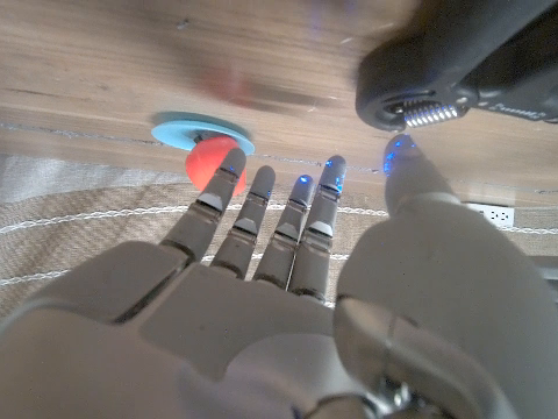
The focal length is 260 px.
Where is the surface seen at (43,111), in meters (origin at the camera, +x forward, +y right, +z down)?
(0.252, -0.217, -0.083)

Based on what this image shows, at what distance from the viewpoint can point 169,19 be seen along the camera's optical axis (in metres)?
0.114

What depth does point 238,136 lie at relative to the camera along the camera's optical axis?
24.4 centimetres

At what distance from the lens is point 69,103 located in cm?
22.4

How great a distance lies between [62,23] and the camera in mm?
125

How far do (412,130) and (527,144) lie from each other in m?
0.099

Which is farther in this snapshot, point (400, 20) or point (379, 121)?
point (379, 121)

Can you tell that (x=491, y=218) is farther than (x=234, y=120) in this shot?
Yes

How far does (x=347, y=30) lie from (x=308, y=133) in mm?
129

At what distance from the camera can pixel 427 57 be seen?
101 millimetres

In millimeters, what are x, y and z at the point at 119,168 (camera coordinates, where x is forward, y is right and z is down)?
(568, -337, -80)

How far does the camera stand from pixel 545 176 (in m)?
0.301

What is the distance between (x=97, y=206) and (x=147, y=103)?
0.454 metres

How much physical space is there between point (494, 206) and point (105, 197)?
2.878ft

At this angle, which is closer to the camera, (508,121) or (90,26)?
(90,26)

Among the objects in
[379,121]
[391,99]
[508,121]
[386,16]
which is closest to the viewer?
[386,16]

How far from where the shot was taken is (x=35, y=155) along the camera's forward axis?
514 mm

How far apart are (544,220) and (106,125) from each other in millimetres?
910

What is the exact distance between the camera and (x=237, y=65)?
143mm

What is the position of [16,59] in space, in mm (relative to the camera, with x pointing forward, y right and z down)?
(163, -155, -81)

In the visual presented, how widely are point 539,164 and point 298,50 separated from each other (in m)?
0.290

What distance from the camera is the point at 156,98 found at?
0.646 feet

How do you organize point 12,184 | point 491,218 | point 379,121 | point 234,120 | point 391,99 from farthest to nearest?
point 491,218
point 12,184
point 234,120
point 379,121
point 391,99
